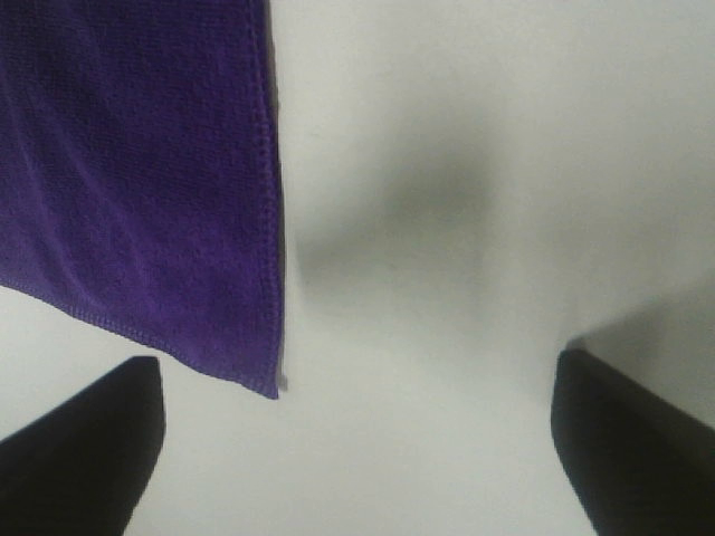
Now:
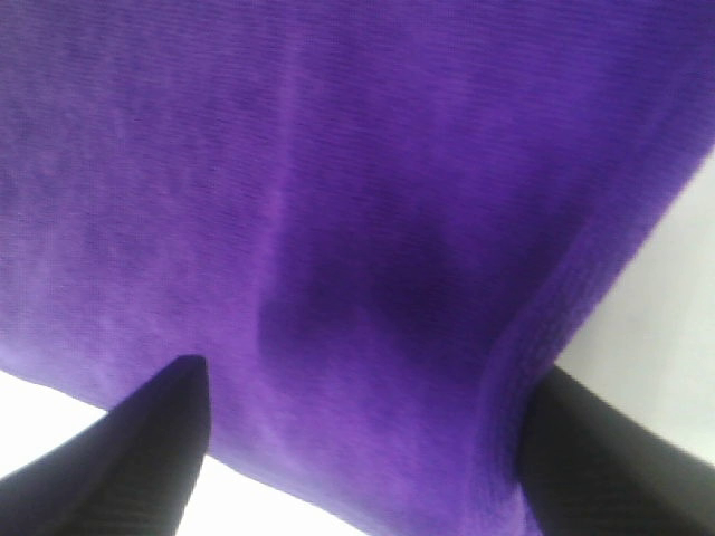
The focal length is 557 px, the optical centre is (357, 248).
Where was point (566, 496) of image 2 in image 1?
on the gripper
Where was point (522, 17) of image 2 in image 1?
out of view
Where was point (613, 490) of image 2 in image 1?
on the gripper
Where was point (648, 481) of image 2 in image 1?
on the gripper
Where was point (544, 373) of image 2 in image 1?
on the gripper
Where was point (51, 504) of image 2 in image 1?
on the gripper
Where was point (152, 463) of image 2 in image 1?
on the gripper
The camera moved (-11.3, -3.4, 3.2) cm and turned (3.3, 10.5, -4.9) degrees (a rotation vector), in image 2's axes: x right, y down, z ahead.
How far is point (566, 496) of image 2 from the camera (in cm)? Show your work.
Match in image 1: it moves with the camera, so can't triangulate
Estimated depth: about 9.5 cm
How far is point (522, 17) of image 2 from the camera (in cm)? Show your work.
Match in image 1: out of view, so can't triangulate
Estimated depth: about 9.6 cm
